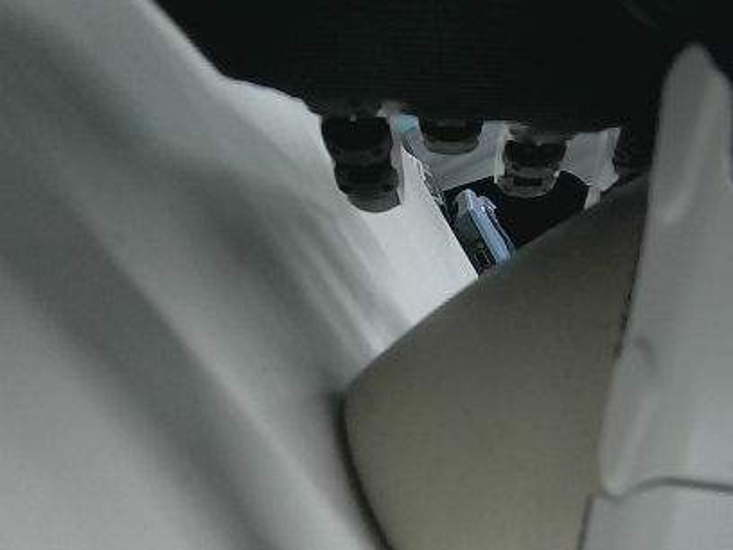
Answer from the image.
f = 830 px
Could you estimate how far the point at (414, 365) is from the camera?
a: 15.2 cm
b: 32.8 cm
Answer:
a: 15.2 cm
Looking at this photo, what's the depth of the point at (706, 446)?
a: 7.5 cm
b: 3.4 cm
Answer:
a: 7.5 cm
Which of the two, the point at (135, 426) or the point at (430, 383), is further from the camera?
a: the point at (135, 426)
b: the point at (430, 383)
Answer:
b: the point at (430, 383)
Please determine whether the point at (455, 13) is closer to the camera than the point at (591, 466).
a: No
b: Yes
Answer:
b: Yes
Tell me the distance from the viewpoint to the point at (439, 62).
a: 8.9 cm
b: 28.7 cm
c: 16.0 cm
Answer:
a: 8.9 cm
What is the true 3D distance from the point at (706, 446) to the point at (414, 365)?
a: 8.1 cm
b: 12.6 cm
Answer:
a: 8.1 cm
